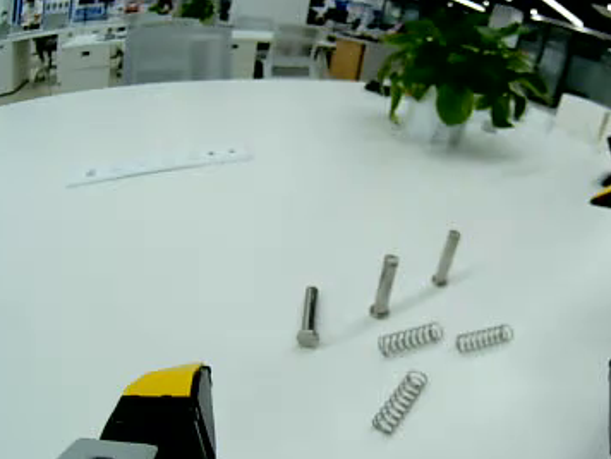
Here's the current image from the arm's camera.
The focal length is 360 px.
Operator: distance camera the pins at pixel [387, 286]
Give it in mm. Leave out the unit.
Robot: 284
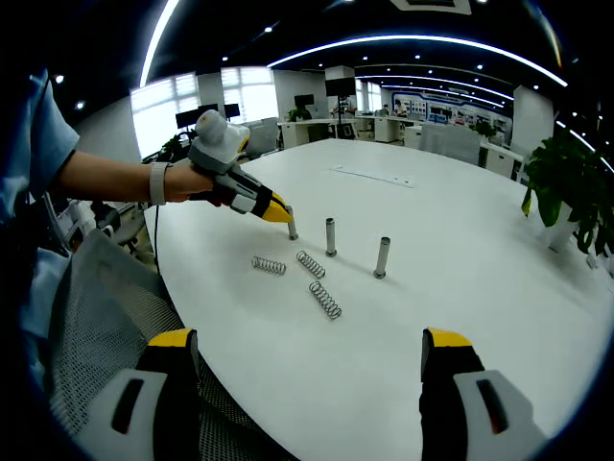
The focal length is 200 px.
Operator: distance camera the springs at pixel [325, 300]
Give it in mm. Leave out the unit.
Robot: 230
